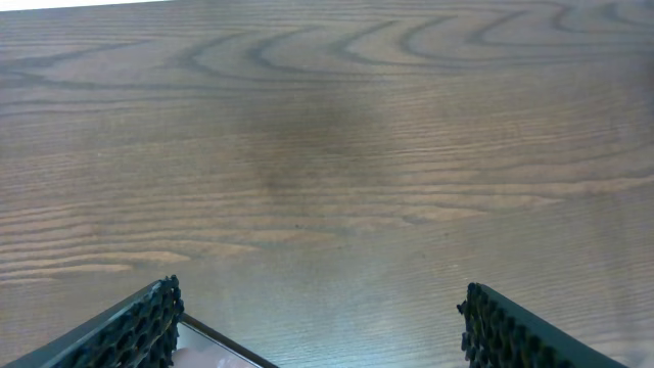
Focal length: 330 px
| depth at the spot at pixel <11, 255> (mm) | 347 |
| est. distance the spot at pixel <297, 313> to the spot at pixel <211, 40> (mm) | 361 |
| far object the spot at pixel <297, 313> vs the spot at pixel <221, 28> | spot at pixel <221, 28> |
